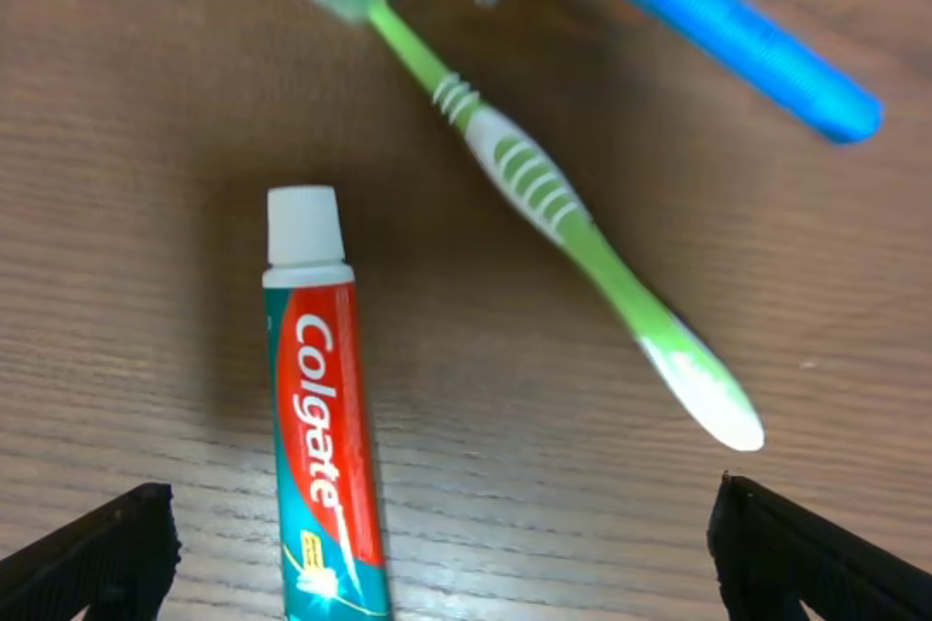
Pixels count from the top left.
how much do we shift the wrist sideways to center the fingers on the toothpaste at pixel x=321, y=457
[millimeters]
left: 25 millimeters
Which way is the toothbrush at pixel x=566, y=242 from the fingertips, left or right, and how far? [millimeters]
right: 35 millimeters
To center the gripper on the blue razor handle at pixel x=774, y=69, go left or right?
right
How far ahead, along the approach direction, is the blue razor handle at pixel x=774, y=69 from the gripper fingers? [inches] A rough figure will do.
about 3 inches
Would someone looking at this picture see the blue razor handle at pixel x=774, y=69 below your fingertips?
nope
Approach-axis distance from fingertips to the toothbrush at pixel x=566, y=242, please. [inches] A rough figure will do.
about 3 inches
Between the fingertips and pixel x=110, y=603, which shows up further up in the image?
the fingertips
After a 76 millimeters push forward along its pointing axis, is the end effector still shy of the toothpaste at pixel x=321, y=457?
nope
